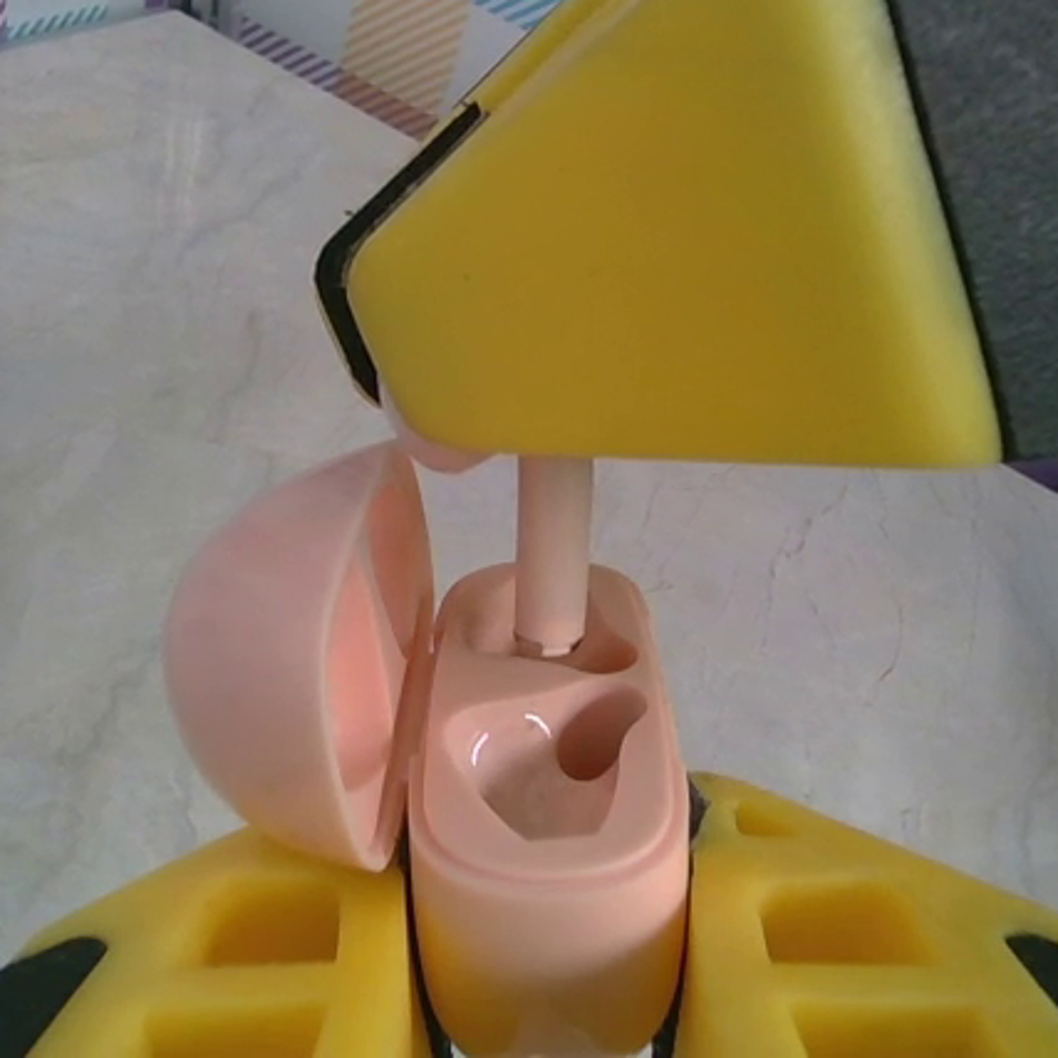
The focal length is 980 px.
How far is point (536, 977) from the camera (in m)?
0.062
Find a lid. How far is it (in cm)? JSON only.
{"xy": [298, 625], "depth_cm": 6.0}
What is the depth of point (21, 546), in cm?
33.7
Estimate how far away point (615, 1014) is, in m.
0.064
